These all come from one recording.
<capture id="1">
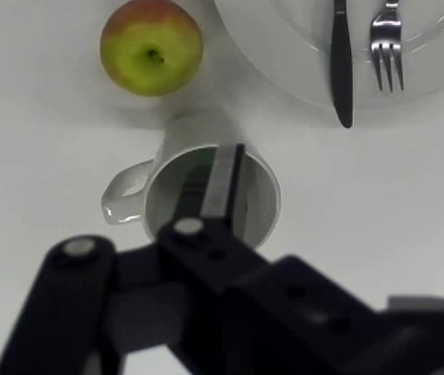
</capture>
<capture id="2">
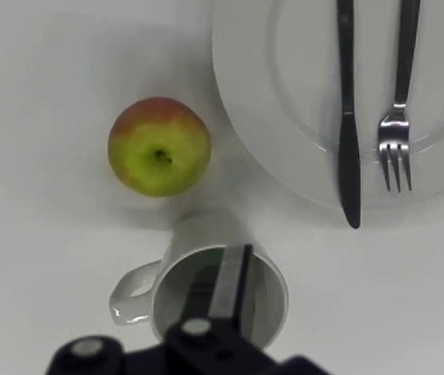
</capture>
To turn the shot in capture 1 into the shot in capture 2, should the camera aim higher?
yes
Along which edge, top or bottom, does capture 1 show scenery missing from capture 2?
bottom
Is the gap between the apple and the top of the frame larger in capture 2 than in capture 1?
yes
